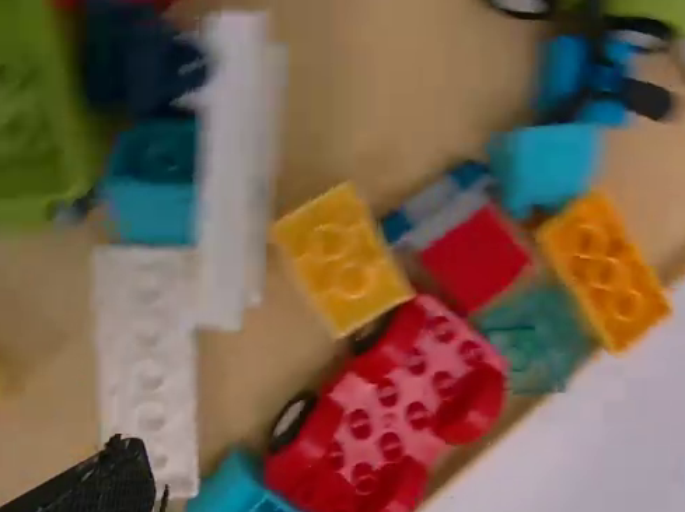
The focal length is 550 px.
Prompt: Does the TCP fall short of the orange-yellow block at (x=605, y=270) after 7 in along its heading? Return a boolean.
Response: False

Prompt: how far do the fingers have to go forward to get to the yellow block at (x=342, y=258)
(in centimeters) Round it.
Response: 11 cm.

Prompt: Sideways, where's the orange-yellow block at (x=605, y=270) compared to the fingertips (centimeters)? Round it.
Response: 8 cm to the right.

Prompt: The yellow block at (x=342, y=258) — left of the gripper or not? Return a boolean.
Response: True

